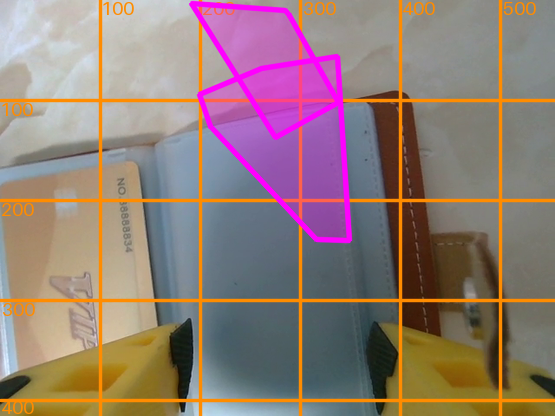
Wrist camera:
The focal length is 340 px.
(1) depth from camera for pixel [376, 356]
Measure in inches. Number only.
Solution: 3.4
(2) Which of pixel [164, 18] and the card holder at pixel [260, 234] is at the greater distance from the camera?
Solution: pixel [164, 18]
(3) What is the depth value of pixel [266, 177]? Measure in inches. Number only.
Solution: 3.9
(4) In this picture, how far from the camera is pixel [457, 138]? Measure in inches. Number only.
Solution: 3.7
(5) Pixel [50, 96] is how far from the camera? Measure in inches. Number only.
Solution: 5.4
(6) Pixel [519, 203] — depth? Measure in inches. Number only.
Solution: 3.5
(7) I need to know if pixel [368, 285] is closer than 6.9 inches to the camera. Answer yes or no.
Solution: Yes
